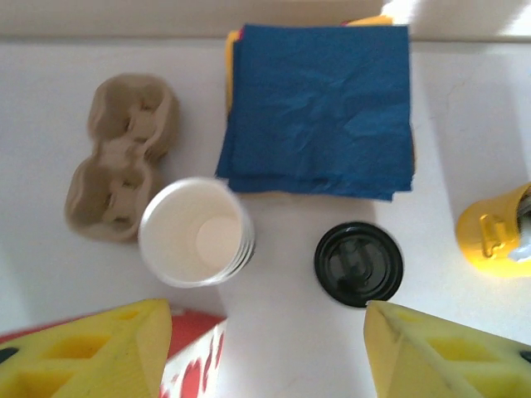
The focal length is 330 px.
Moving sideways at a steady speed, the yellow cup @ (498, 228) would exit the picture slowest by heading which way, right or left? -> left
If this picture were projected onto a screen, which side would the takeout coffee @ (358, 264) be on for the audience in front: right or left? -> right
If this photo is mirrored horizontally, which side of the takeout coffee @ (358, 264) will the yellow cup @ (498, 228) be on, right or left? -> left
